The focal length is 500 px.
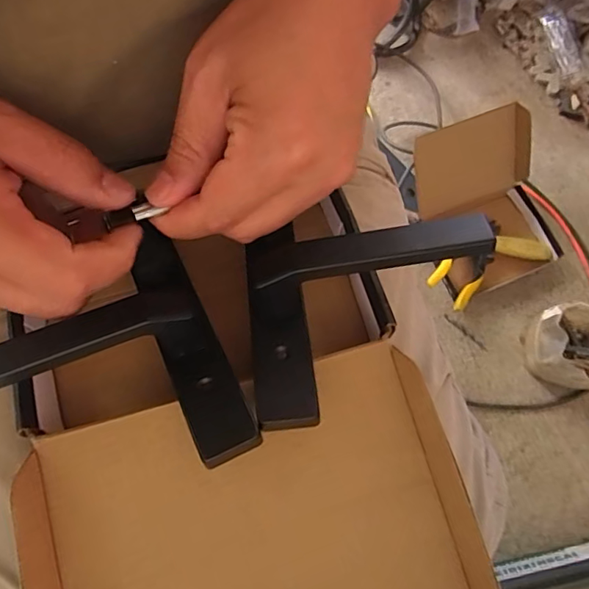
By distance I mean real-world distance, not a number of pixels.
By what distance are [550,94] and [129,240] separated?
101.7 cm

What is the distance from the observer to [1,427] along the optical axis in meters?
0.26

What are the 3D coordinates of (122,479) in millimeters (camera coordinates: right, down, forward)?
(-85, 91, 244)

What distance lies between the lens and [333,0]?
220 mm

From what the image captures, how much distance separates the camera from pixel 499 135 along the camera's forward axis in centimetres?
86.0

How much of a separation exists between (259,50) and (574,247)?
2.788 ft

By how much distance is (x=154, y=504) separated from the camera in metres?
0.24

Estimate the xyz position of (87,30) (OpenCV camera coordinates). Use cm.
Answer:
(-10.0, -12.7, 23.0)

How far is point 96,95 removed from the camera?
0.830 ft

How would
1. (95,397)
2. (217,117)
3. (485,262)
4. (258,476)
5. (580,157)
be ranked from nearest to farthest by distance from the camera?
(217,117) → (258,476) → (95,397) → (485,262) → (580,157)

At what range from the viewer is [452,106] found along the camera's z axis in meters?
0.97

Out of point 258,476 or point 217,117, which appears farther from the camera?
point 258,476

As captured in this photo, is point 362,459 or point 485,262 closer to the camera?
point 362,459

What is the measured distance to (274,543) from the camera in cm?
24.6

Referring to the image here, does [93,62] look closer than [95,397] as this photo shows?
Yes

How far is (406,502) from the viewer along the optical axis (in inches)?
9.97

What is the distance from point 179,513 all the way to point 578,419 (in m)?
0.77

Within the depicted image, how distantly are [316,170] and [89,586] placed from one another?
0.718 ft

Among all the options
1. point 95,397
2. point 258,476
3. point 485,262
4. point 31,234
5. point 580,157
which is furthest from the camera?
point 580,157

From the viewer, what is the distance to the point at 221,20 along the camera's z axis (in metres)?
0.22

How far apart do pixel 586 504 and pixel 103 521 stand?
0.79 metres

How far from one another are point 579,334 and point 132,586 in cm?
80.5

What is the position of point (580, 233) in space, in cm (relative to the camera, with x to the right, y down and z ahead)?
(50.2, -11.0, 92.2)
